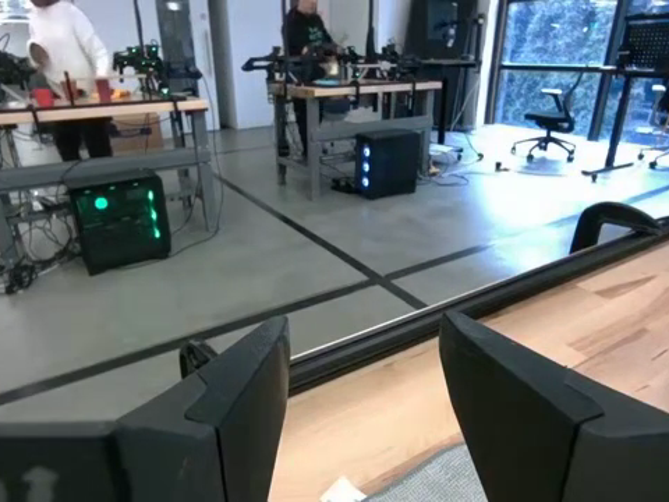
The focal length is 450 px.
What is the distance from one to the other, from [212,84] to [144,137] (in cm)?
302.1

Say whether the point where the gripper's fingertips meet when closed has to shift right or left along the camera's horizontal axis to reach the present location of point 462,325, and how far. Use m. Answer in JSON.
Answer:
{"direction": "right", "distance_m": 0.020}

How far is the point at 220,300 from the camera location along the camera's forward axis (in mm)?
2174

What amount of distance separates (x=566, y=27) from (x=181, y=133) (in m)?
4.061

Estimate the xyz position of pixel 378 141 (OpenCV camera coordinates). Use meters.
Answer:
(0.318, -0.803, 3.335)

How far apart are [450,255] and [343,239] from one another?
667 mm

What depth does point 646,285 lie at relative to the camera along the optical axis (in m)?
0.526

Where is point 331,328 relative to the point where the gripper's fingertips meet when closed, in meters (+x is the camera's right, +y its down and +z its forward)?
(-0.024, 0.307, 1.798)

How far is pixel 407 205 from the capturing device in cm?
336.2

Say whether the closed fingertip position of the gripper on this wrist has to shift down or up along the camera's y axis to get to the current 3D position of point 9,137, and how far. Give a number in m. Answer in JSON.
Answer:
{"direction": "up", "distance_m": 0.635}

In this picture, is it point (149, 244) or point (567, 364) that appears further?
point (149, 244)

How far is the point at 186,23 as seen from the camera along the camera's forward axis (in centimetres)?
533.1

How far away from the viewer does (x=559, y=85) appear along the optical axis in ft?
15.704

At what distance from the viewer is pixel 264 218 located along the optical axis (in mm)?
3194

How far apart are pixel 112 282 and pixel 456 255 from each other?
6.173 ft

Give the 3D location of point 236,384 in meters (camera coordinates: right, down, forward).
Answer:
(-0.015, 0.021, 0.069)

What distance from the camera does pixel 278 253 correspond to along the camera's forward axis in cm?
265.7

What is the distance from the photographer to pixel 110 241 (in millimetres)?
2473

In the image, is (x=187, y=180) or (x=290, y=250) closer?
(x=290, y=250)

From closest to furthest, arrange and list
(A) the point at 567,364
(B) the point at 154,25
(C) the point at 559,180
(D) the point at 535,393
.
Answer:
(D) the point at 535,393 → (A) the point at 567,364 → (C) the point at 559,180 → (B) the point at 154,25

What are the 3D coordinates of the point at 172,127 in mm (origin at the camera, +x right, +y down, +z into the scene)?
(-1040, -788, 2853)

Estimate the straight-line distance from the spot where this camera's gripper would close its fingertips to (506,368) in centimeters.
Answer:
4.1

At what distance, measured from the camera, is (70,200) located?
7.558 ft

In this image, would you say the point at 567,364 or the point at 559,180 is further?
the point at 559,180

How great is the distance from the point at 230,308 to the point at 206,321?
13.6 cm

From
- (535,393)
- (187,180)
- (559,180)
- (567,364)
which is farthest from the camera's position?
(559,180)

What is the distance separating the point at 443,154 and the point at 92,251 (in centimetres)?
321.7
